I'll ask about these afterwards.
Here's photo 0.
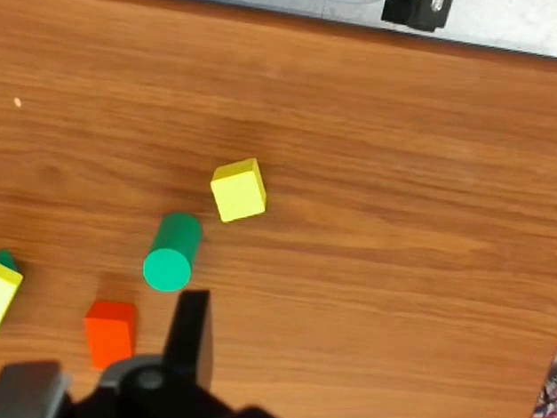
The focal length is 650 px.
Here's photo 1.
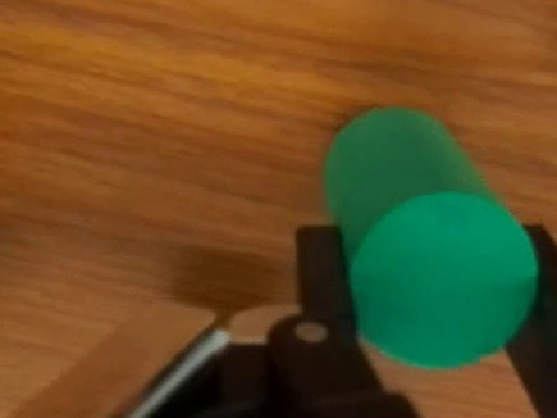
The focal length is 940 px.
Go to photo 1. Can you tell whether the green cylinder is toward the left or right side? Right
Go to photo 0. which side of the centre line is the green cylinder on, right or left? Left
